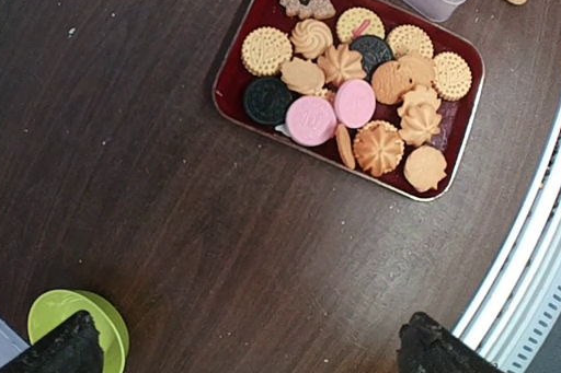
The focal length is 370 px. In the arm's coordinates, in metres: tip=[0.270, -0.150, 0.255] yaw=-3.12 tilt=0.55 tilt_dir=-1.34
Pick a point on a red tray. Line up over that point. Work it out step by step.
Red tray: pixel (264, 11)
Going straight down, the gripper lands at: (283, 235)
Offset right in the image ≈ -0.016 m
Offset up in the image ≈ 0.217 m
Image right, in the arm's axes = (cos(yaw), sin(yaw)) = (cos(-3.12), sin(-3.12)) = (-1.000, -0.022)
Image up, in the arm's axes = (-sin(yaw), cos(yaw)) = (0.022, -1.000)
Move = offset right × image right + offset up × image up = -0.016 × (-1.000, -0.022) + 0.217 × (0.022, -1.000) = (0.021, -0.217) m
Goal = tip + move = (0.270, -0.150) + (0.021, -0.217) = (0.291, -0.367) m
Length of the move = √(0.021² + (-0.217)²) = 0.218 m
Lined up before the move (within 0.02 m)? 0.218 ≥ 0.02, so no
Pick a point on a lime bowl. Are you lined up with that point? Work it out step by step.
Lime bowl: pixel (55, 305)
Going straight down, the gripper lands at: (283, 235)
Offset right in the image ≈ -0.229 m
Offset up in the image ≈ -0.085 m
Image right, in the arm's axes = (cos(yaw), sin(yaw)) = (cos(-3.12), sin(-3.12)) = (-1.000, -0.022)
Image up, in the arm's axes = (-sin(yaw), cos(yaw)) = (0.022, -1.000)
Move = offset right × image right + offset up × image up = -0.229 × (-1.000, -0.022) + (-0.085) × (0.022, -1.000) = (0.227, 0.090) m
Goal = tip + move = (0.270, -0.150) + (0.227, 0.090) = (0.497, -0.060) m
Length of the move = √(0.227² + 0.090²) = 0.244 m
Lined up (within 0.02 m)? 0.244 ≥ 0.02, so no
